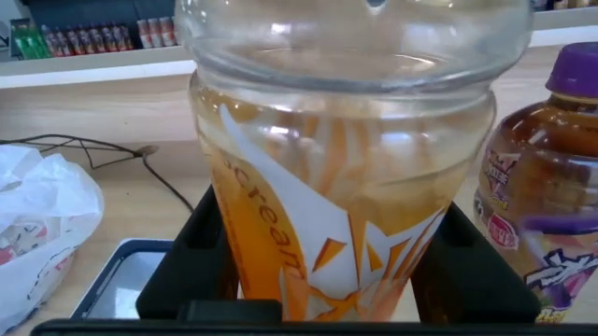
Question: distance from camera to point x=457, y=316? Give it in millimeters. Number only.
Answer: 65

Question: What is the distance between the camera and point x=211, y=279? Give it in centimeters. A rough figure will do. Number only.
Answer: 7

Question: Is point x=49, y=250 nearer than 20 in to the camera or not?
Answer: Yes

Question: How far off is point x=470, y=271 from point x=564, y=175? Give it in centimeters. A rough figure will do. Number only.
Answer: 10

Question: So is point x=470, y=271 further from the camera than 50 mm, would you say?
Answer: Yes

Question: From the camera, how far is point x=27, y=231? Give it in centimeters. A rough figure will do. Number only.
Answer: 34

